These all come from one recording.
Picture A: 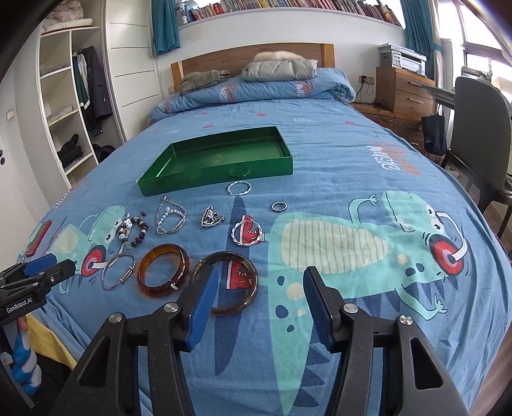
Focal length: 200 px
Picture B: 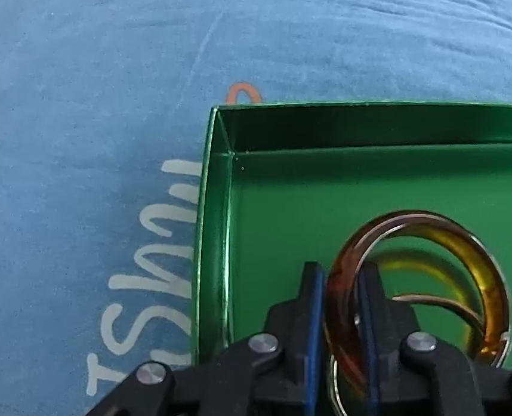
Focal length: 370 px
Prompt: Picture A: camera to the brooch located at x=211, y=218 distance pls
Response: 10.6 in

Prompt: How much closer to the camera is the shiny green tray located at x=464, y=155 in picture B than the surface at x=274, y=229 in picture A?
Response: 3.5 in

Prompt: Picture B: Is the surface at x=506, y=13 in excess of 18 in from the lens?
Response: No

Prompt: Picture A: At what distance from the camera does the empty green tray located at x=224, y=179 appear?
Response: 13.4 in

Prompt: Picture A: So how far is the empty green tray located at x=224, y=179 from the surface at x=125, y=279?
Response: 9.1 in

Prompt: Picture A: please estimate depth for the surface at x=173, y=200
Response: 12.9 in

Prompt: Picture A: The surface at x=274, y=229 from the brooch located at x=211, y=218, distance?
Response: 3.5 in

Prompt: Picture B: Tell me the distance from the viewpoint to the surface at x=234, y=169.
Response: 6.8 in

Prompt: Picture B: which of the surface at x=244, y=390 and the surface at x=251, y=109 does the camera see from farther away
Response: The surface at x=251, y=109

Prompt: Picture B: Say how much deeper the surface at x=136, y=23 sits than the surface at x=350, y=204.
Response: 3.7 in

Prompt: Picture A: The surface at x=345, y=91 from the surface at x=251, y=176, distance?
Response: 51.6 in

